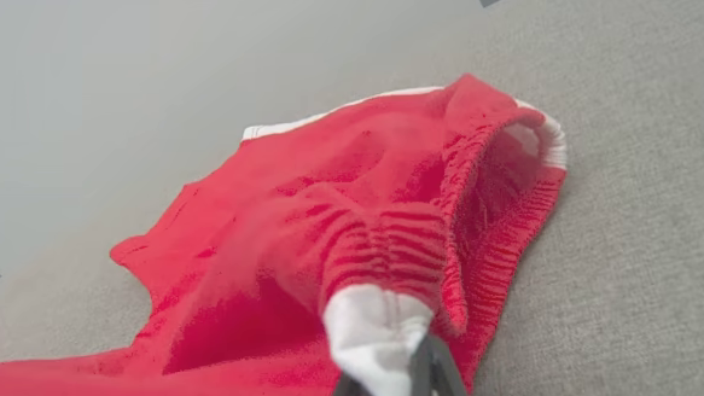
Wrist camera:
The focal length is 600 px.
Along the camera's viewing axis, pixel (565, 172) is 22.8 centimeters out.
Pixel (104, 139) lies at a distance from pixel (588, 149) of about 81.7 centimeters.
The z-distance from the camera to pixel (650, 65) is 25.0 centimeters.
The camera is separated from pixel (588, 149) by 23.1 centimeters.
